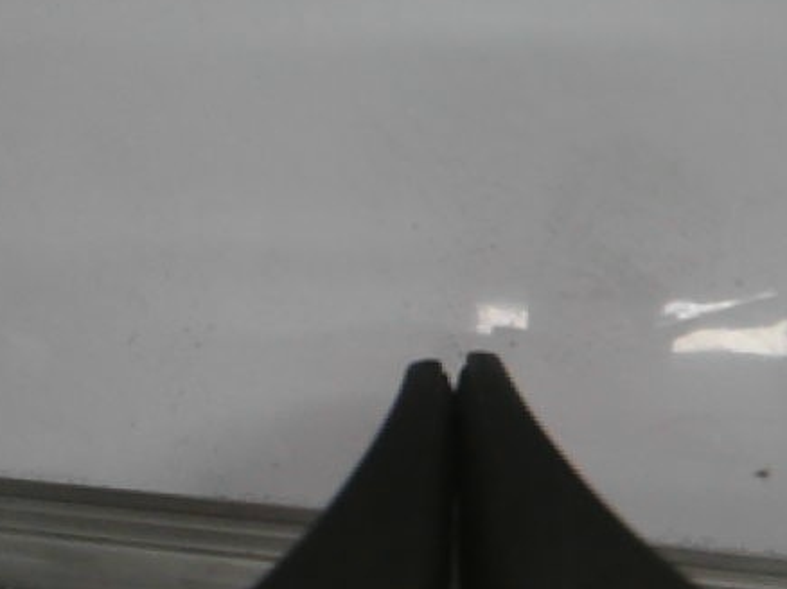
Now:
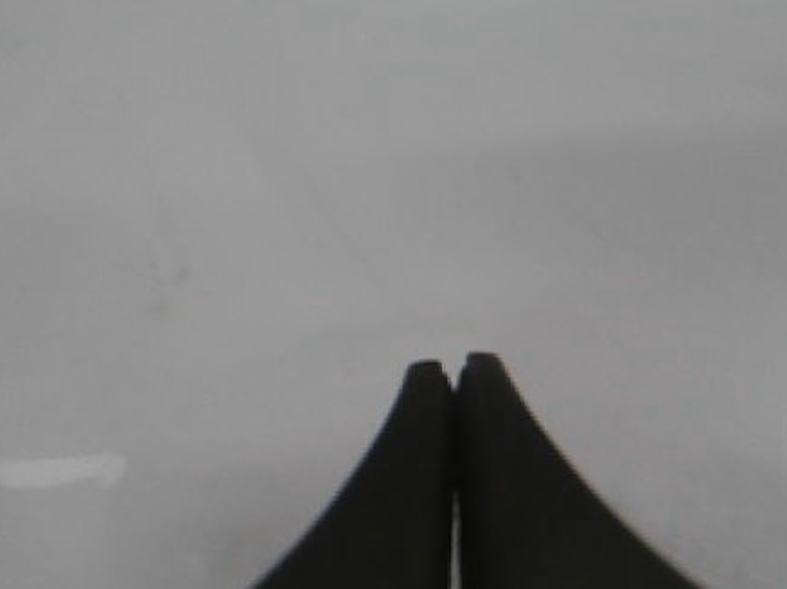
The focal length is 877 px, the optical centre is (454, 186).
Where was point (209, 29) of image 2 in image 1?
out of view
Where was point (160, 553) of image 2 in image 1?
out of view
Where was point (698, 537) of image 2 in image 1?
[578, 230]
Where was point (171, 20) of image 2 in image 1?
out of view
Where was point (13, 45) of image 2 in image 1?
out of view
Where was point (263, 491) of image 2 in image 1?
[79, 153]
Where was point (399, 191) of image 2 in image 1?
out of view
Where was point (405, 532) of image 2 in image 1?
on the gripper
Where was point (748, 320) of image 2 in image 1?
out of view
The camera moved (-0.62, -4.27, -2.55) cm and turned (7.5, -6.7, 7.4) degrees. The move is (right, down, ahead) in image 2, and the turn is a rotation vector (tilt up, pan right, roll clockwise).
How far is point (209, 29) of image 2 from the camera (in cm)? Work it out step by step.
In image 1: out of view, so can't triangulate
Estimated depth ≈ 21.6 cm
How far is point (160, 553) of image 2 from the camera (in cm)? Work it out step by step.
In image 1: out of view, so can't triangulate
Estimated depth ≈ 19.4 cm
